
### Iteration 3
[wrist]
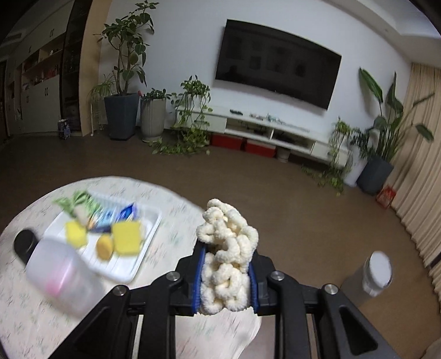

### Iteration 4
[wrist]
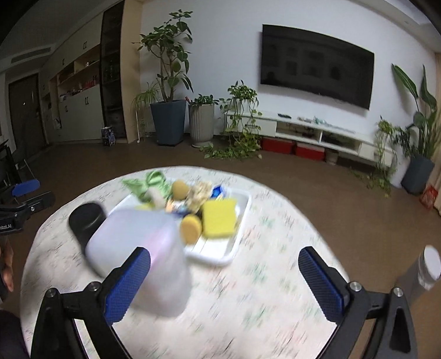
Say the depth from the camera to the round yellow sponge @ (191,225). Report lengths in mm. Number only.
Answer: 305
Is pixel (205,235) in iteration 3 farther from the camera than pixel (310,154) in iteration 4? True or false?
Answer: False
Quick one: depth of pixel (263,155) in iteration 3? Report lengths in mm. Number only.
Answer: 1992
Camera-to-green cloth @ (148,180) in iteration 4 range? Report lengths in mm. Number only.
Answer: 387
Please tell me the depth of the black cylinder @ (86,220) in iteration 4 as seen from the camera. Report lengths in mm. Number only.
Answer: 194
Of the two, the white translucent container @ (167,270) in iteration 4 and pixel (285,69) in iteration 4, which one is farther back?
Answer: pixel (285,69) in iteration 4
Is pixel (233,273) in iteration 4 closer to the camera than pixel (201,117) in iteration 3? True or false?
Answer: True
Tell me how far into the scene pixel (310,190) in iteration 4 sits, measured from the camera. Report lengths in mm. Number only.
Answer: 1305
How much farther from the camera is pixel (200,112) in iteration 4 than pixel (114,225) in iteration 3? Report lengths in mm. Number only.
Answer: 1455
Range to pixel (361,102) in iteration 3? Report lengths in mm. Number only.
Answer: 1607
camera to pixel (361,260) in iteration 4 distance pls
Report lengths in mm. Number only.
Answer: 709
